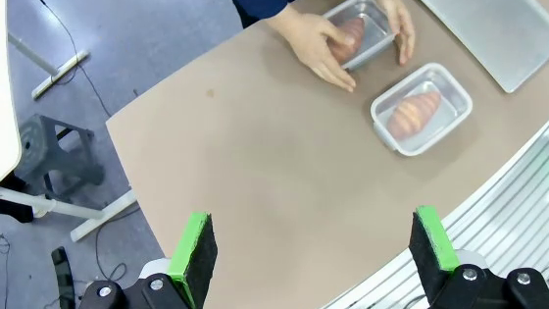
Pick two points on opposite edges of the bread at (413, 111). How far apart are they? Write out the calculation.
Real size ≈ 7.0 cm
Opposite edges: (402, 100), (426, 125)
Apparent size = √((426 - 402)² + (125 - 100)²) = 35 px
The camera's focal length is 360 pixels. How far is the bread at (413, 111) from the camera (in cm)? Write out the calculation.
Distance = focal length × real size / apparent size = 360 × 7.0 / 35 = 72.0 cm
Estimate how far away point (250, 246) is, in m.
0.65
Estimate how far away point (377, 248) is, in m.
0.64
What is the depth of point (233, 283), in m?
0.63
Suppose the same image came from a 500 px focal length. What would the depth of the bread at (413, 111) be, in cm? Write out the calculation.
Distance = focal length × real size / apparent size = 500 × 7.0 / 35 = 100.0 cm
